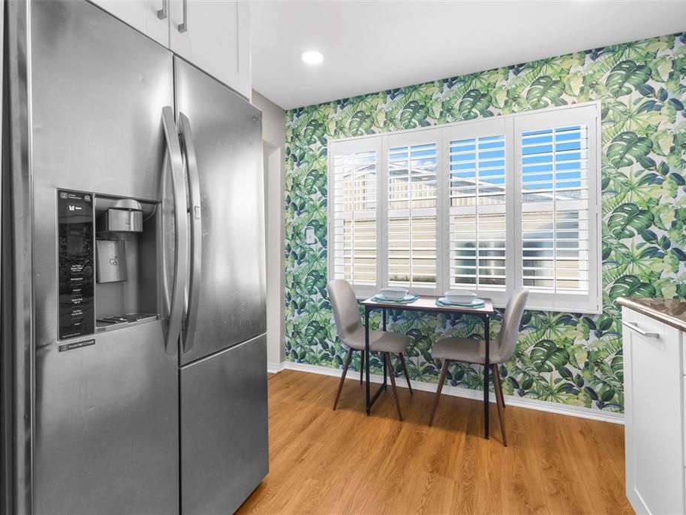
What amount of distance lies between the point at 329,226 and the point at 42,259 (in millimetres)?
2637

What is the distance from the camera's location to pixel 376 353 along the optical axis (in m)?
3.34

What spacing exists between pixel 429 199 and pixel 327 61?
131 cm

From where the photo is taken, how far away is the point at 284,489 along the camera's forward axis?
1878mm

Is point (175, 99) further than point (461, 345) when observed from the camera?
No

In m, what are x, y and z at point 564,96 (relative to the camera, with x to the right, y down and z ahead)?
(1.59, -1.15, 2.68)

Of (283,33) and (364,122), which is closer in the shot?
(283,33)

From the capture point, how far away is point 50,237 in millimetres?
940

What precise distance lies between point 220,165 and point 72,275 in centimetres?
69

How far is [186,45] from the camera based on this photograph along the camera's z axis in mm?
1401

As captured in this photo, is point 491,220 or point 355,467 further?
point 491,220

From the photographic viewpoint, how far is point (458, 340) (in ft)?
9.14

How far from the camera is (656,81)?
2455 millimetres

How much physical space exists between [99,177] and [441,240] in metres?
2.50

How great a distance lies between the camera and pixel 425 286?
312cm

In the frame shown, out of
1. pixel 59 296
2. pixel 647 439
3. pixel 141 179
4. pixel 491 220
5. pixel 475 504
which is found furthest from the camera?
pixel 491 220

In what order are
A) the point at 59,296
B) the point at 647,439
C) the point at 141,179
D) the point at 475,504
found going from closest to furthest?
the point at 59,296
the point at 141,179
the point at 647,439
the point at 475,504

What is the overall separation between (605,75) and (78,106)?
3.08 meters

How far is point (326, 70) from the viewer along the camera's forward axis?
286 centimetres

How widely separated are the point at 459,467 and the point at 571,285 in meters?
1.50

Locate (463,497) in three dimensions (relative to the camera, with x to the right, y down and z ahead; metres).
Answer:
(0.59, 1.17, 1.83)

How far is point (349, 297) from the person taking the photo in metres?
3.10

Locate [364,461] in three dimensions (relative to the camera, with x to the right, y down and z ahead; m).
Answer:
(0.13, 1.16, 2.14)
